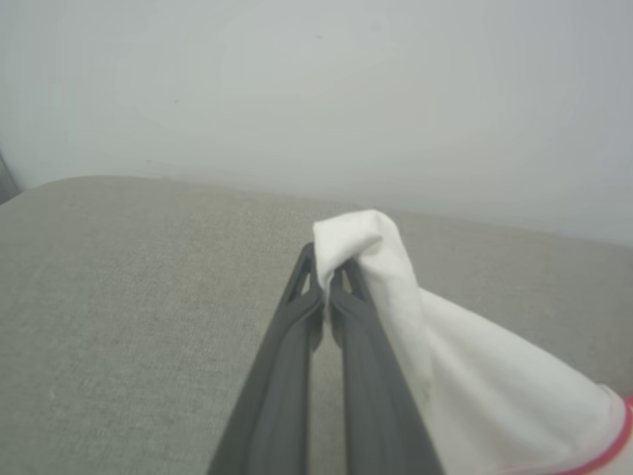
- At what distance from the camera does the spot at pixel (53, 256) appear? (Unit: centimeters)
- 28.7 cm
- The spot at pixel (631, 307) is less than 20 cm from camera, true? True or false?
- false
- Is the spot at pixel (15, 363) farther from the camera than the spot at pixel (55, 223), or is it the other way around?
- the spot at pixel (55, 223)
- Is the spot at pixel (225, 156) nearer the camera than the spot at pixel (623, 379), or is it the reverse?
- the spot at pixel (623, 379)
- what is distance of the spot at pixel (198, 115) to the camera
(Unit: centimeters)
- 52.6 cm
